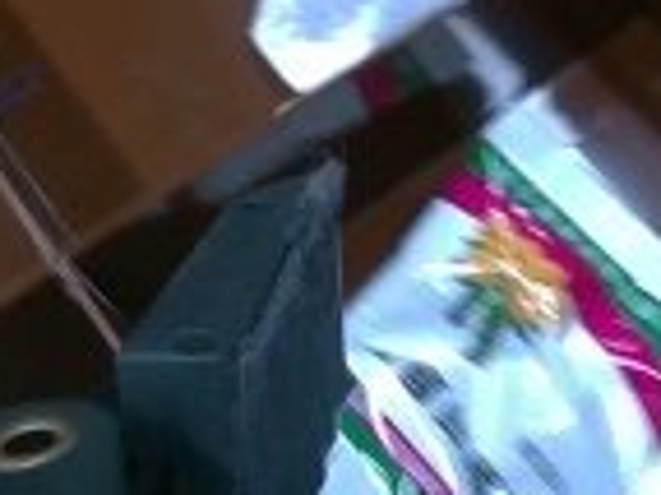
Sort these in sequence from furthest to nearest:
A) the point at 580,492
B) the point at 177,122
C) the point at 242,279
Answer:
the point at 177,122 → the point at 580,492 → the point at 242,279

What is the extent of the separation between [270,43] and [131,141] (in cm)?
3.2

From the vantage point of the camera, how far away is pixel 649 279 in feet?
0.595

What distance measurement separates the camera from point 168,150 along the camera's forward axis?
7.75 inches

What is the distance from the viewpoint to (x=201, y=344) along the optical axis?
0.240ft

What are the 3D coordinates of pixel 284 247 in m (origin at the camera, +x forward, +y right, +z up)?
(0.086, -0.003, 0.000)

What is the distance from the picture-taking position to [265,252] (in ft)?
0.279

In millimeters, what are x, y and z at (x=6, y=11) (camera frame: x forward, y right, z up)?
(210, -63, 47)

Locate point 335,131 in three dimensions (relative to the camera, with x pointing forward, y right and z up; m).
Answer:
(0.159, 0.001, 0.018)

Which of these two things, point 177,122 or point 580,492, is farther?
point 177,122

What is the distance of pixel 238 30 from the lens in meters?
0.205

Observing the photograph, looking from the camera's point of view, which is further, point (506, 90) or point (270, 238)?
point (506, 90)

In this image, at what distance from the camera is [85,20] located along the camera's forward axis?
20.8 cm

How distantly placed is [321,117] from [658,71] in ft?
0.269

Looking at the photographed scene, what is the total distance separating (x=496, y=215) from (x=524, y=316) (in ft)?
0.067

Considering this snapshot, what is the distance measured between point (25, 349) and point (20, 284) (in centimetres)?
1.4

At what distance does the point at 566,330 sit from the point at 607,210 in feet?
0.083

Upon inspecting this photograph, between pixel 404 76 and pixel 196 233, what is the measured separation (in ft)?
0.132

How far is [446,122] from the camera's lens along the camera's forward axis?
0.182m

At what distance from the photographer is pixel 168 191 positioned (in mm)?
142

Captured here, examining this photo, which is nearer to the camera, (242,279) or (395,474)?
(242,279)

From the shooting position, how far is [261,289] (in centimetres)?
8.0

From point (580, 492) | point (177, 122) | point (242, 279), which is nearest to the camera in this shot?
point (242, 279)
